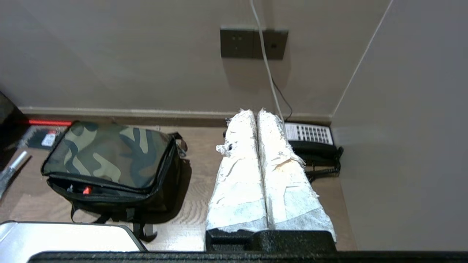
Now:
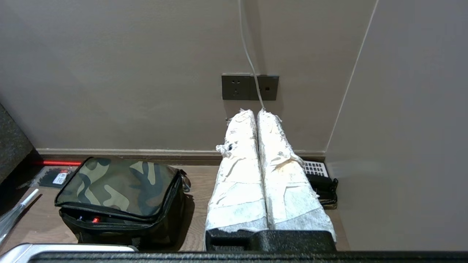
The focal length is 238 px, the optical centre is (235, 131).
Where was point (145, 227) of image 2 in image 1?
[139, 199]
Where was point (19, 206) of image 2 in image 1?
[8, 169]
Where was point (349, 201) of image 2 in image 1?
[353, 172]
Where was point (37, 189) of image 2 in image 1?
[25, 151]
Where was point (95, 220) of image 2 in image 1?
[87, 189]
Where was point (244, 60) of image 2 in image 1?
[247, 9]
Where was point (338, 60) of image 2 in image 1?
[361, 13]
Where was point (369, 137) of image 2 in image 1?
[387, 109]
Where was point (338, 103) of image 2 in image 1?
[353, 65]
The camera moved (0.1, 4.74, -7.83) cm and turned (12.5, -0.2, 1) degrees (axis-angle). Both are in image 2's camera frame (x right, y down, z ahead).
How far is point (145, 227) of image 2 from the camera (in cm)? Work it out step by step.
Match in image 1: (139, 199)
Lens distortion: small
Without the rotation = (139, 199) rotated by (-12.5, 0.2, -1) degrees = (133, 262)
Parallax in y = 262 - 227 = 35 px
Pixels from centre = 262 - 131 = 131 px
Depth = (focal length * move down - pixels from centre * move ahead) / parallax = (238 * 4.74 - 131 * (-7.83)) / 35 = (1128.12 - (-1025.73)) / 35 = 2153.85 / 35 = 61.5 cm
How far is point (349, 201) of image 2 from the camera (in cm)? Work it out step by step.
Match in image 1: (353, 172)
Lens distortion: small
Without the rotation = (353, 172) rotated by (-12.5, 0.2, -1) degrees = (363, 226)
Parallax in y = 226 - 201 = 25 px
Pixels from centre = 226 - 131 = 95 px
Depth = (focal length * move down - pixels from centre * move ahead) / parallax = (238 * 4.74 - 95 * (-7.83)) / 25 = (1128.12 - (-743.85)) / 25 = 1871.97 / 25 = 74.9 cm
